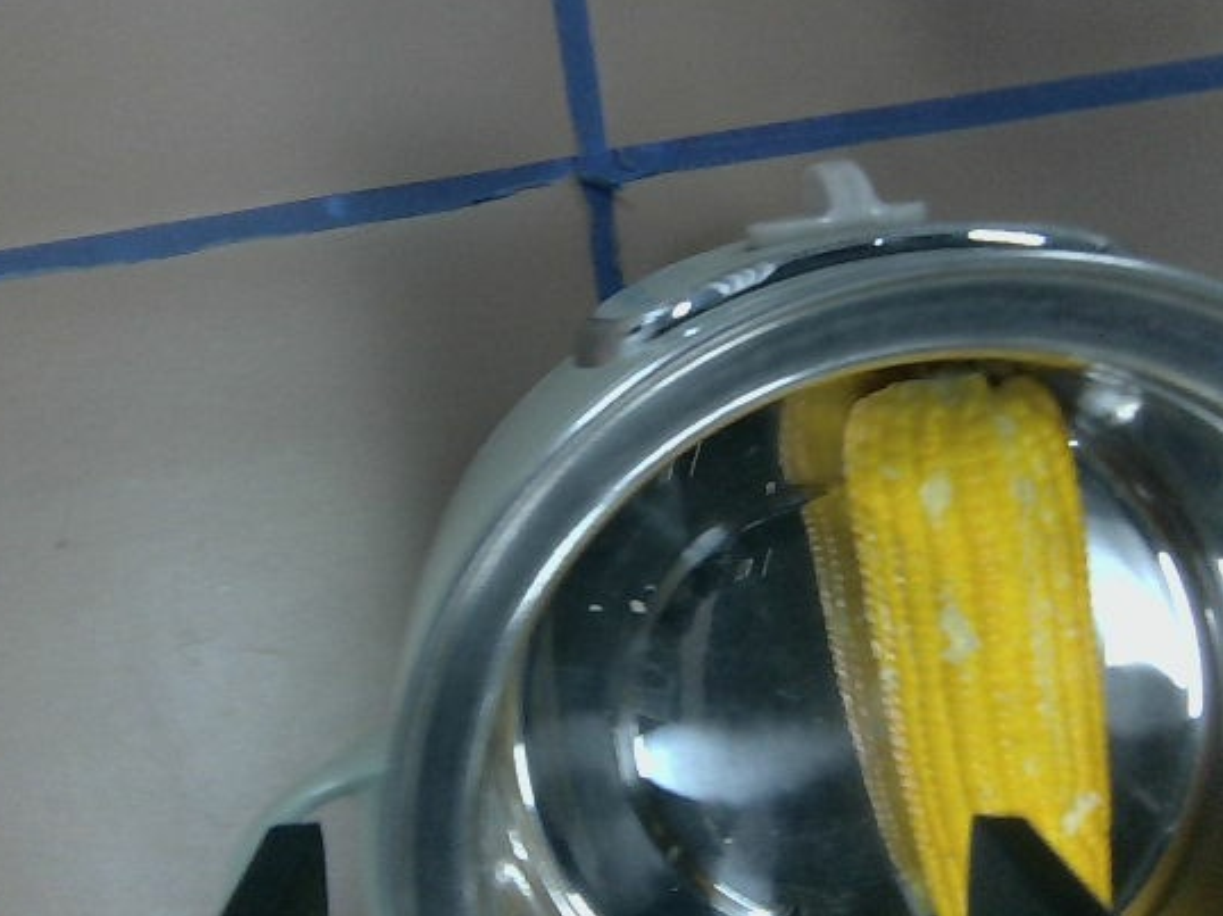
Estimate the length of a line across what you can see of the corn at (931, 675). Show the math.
Real size ≈ 7.0 cm
Edges: (843, 690), (1096, 648)
Apparent size = √((1096 − 843)² + (690 − 648)²) = 256 px
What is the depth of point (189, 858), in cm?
35.7
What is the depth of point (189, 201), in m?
0.326
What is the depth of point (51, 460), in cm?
33.8
